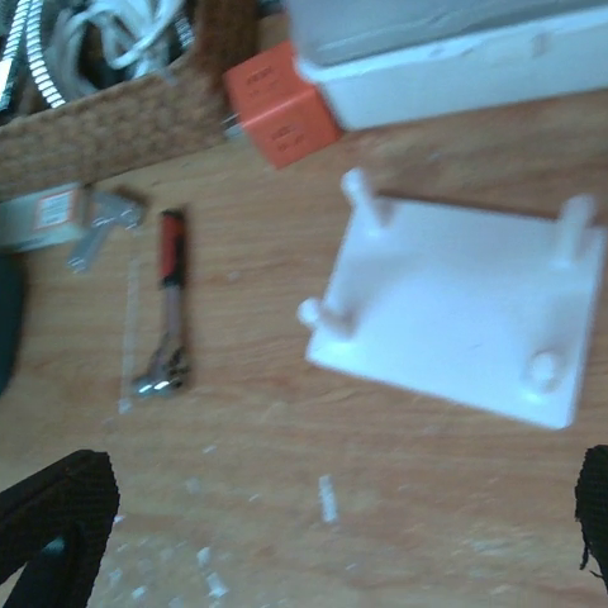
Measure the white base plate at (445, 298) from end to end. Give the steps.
Real size: about 15.9 cm
Edges: (334, 270), (590, 327)
Apparent size = sqrt((590 - 334)^2 + (327 - 270)^2) = 262 px
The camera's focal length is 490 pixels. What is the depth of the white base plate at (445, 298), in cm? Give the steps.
Depth = focal length * real size / apparent size = 490 * 15.9 / 262 = 29.7 cm
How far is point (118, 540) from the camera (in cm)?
33.2
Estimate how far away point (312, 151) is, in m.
0.385
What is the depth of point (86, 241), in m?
0.421
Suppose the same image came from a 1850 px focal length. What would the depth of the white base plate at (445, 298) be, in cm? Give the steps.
Depth = focal length * real size / apparent size = 1850 * 15.9 / 262 = 112.3 cm
